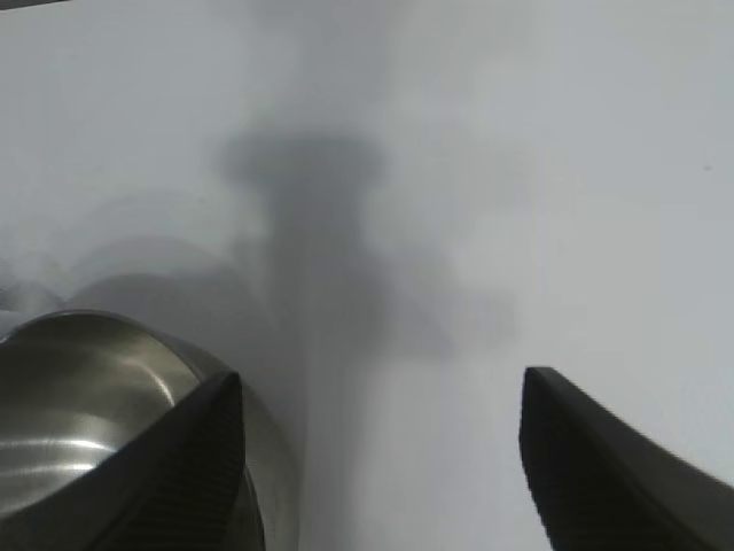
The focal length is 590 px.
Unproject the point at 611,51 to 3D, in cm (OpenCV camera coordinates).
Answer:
(11.7, -10.3, 29.0)

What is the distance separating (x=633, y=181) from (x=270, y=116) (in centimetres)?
19.2

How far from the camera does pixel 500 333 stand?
27.8 centimetres

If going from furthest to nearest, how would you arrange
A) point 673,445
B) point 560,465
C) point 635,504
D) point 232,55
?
point 232,55, point 673,445, point 560,465, point 635,504

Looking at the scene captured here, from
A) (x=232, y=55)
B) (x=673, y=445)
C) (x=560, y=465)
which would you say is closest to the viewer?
(x=560, y=465)

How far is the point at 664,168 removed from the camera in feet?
0.90

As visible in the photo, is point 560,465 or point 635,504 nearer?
point 635,504

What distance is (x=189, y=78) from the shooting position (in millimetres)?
348

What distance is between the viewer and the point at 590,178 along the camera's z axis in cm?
28.1

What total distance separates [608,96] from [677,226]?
0.07 m

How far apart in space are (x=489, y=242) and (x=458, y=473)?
0.11 meters

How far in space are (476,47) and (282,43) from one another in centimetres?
11.0

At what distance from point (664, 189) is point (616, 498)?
0.23 meters

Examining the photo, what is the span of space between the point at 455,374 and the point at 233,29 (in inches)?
9.24

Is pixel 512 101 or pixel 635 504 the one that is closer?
pixel 635 504

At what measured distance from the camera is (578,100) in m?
0.29

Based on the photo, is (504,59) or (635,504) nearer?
(635,504)

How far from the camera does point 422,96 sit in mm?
310

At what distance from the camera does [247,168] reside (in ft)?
1.07

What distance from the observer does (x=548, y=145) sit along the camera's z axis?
0.946 ft

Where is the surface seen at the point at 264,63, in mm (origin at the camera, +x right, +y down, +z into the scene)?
(-61, -113, 337)

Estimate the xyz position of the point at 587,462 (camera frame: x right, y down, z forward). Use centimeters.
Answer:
(3.3, 3.0, 8.9)

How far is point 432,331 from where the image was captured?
0.29 metres
